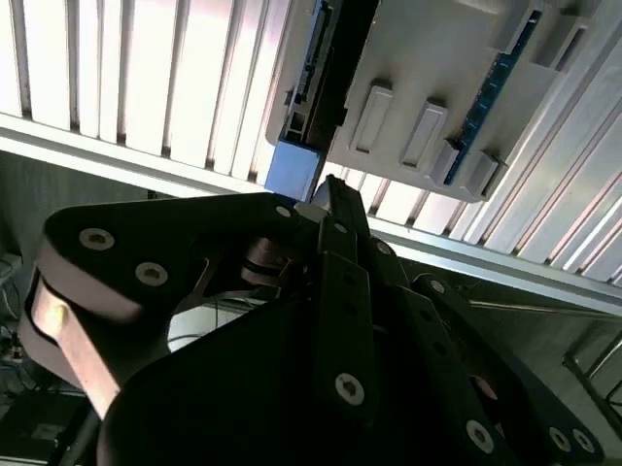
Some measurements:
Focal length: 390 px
point [358, 226] depth from viewpoint:
14 cm.
the disk at [292, 172] depth from viewpoint:
18 cm.
distant one of point [272, 323], the grey holder at [428, 57]:
The grey holder at [428, 57].
